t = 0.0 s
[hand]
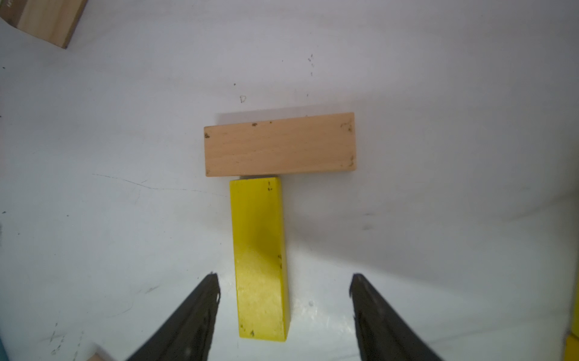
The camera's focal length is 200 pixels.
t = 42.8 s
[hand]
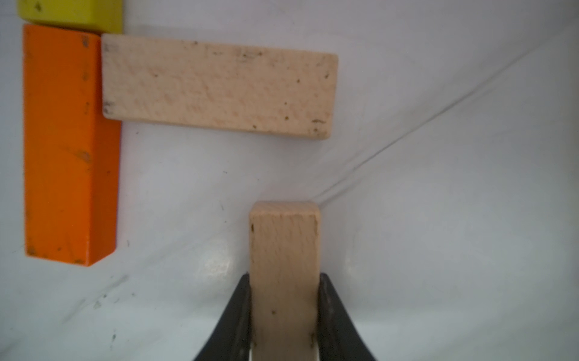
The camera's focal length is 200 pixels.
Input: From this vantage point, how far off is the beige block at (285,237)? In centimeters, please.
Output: 7.6
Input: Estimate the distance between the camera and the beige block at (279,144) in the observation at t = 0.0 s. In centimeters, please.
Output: 11.6
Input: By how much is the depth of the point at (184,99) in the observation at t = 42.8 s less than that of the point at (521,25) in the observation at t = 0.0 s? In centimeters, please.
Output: 2.8
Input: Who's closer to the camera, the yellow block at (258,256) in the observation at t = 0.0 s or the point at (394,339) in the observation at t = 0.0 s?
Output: point at (394,339) in the observation at t = 0.0 s
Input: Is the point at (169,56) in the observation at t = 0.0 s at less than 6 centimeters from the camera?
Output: No.
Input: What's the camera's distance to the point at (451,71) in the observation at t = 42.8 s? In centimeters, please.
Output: 8.4
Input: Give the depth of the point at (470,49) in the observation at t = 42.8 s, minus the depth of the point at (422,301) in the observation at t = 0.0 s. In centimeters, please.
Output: -3.2
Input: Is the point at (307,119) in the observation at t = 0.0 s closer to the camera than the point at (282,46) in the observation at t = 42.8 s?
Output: No.
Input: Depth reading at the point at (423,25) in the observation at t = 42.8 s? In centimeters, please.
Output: 8.3
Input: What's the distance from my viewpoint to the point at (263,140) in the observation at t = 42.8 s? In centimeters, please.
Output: 9.0
